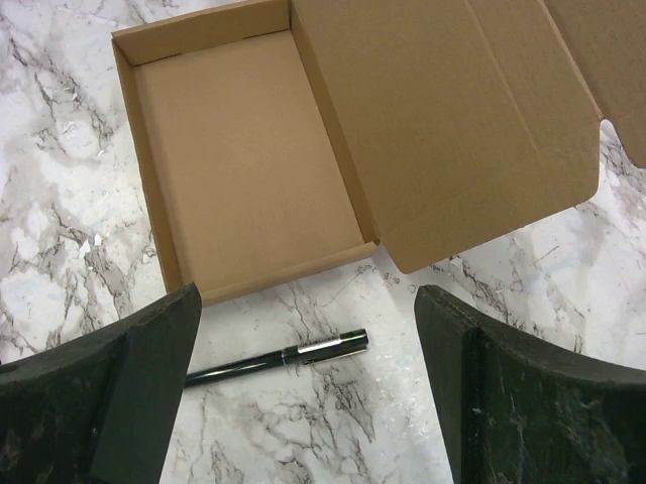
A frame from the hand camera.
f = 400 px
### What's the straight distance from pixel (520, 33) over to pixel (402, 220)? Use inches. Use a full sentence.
Taking depth into account, pixel (520, 33) and pixel (402, 220) are 4.1 inches apart.

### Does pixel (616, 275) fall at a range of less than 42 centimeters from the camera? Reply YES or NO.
YES.

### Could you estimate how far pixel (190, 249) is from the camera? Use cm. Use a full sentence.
From the viewpoint of this photo, pixel (190, 249) is 27.6 centimeters away.

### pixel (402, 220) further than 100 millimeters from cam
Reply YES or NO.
YES.

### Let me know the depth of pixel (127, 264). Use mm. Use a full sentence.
The range from the camera to pixel (127, 264) is 277 millimeters.

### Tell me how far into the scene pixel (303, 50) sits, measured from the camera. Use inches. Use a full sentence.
Pixel (303, 50) sits 11.7 inches from the camera.

